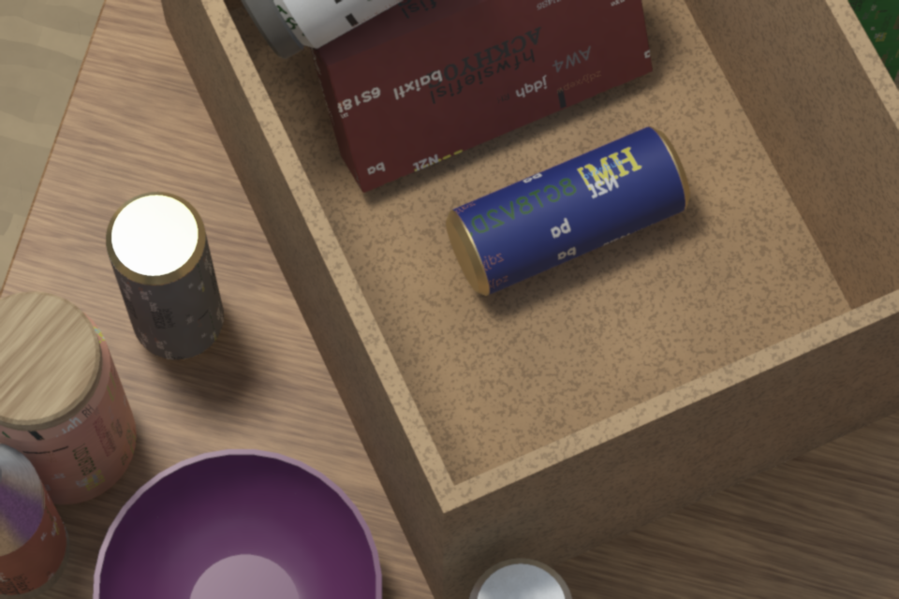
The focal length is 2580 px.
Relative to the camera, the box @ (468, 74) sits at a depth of 147 centimetres.
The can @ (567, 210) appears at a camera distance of 146 centimetres.
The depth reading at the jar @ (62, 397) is 132 centimetres.
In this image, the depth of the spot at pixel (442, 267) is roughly 150 centimetres.
